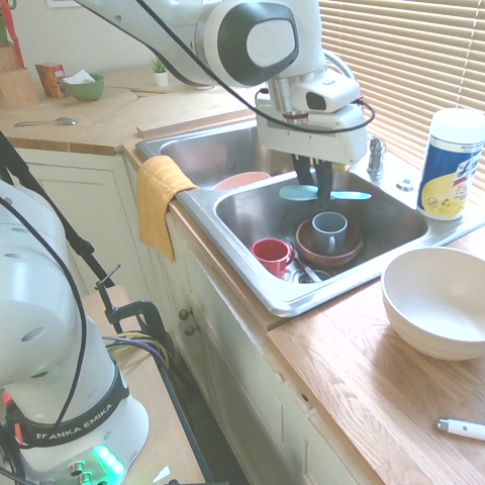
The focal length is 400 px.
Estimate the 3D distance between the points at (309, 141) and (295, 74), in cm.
10.3
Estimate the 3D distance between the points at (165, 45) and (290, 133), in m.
0.210
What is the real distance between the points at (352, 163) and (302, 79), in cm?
12.9
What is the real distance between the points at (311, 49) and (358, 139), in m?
0.131
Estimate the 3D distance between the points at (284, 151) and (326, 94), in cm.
14.0
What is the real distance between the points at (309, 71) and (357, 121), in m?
0.091
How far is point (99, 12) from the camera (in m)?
0.424
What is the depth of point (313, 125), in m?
0.563
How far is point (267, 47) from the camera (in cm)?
44.4
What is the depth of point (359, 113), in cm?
54.5
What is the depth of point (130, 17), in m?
0.443
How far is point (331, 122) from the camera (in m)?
0.529
